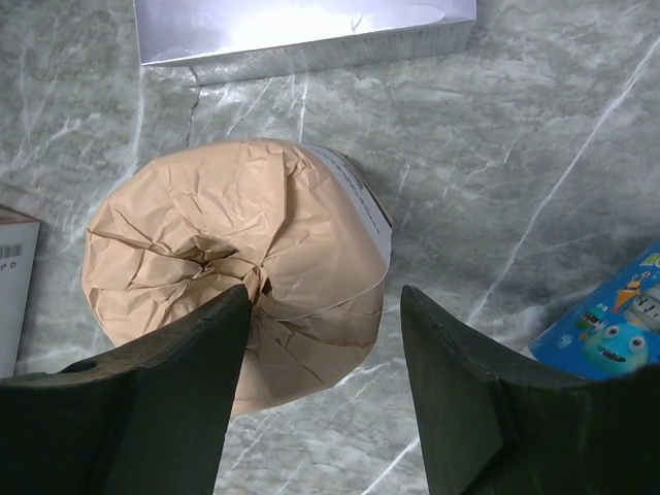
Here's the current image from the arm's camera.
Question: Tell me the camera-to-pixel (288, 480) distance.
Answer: Pixel (288, 480) sits about 270 mm away.

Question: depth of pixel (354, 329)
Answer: 136 mm from the camera.

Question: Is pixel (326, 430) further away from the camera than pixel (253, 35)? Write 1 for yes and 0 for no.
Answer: 1

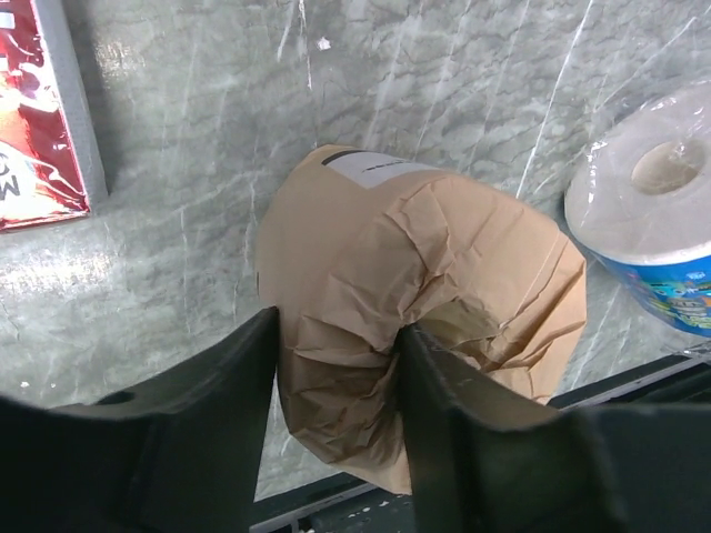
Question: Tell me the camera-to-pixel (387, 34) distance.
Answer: Pixel (387, 34) sits about 207 mm away.

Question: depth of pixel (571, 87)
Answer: 255 mm from the camera.

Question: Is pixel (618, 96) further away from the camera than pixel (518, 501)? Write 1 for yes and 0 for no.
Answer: 1

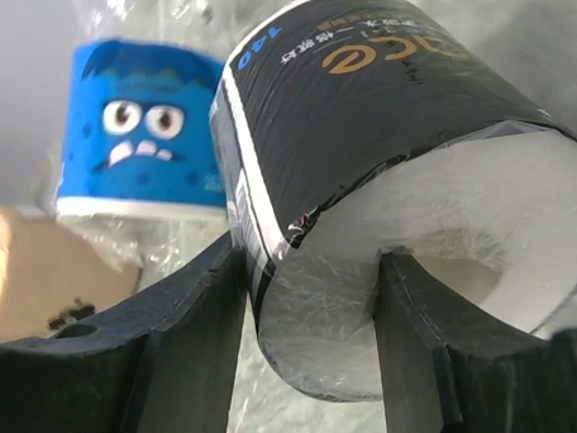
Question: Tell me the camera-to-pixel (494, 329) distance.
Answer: Pixel (494, 329) sits about 74 mm away.

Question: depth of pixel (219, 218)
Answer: 334 mm from the camera.

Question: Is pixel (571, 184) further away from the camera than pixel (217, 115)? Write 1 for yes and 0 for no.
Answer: 0

